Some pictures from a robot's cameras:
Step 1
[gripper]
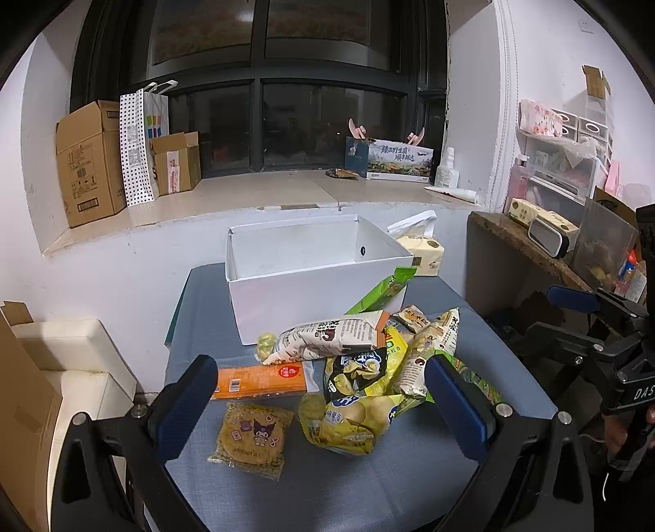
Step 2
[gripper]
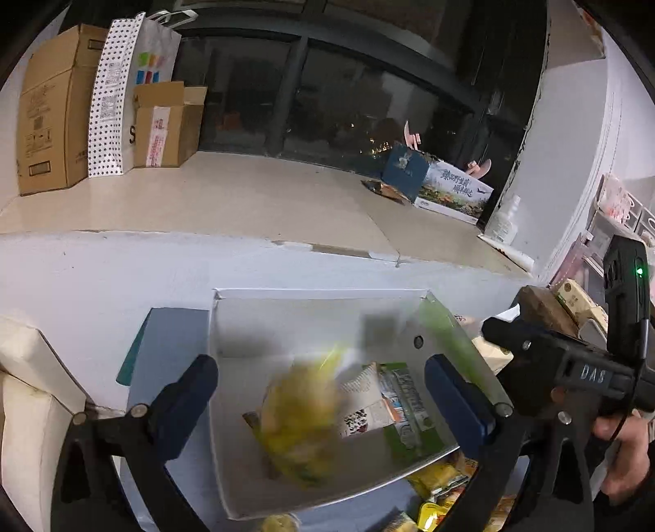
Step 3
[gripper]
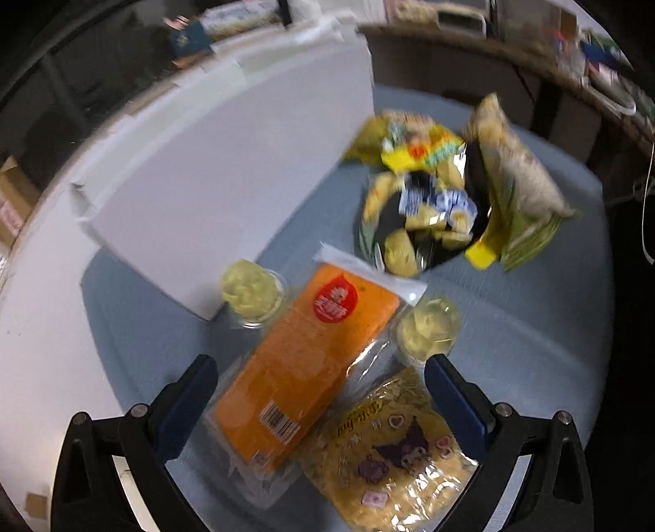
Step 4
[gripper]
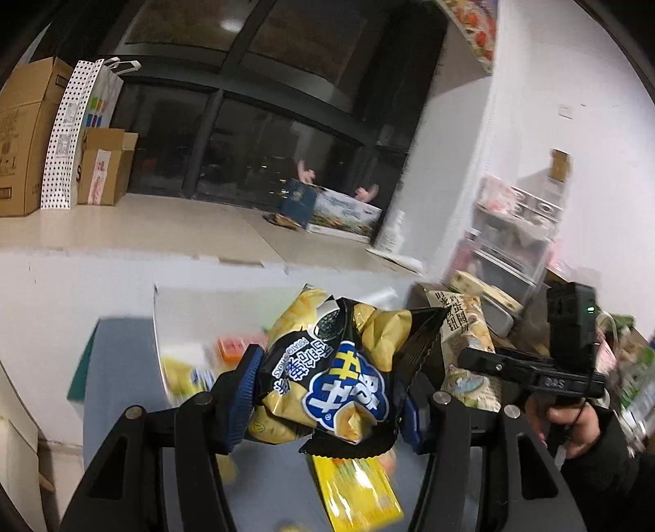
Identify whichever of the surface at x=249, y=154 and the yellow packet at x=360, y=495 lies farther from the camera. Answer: The surface at x=249, y=154 is more distant.
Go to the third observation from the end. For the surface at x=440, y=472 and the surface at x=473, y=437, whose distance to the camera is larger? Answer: The more distant is the surface at x=440, y=472.
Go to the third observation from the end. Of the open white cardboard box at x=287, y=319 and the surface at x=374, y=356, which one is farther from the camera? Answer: the surface at x=374, y=356
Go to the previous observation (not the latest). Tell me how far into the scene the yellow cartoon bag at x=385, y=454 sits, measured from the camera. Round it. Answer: Close to 10 centimetres.
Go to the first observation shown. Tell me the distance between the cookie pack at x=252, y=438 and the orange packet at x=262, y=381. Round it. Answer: ~8 centimetres
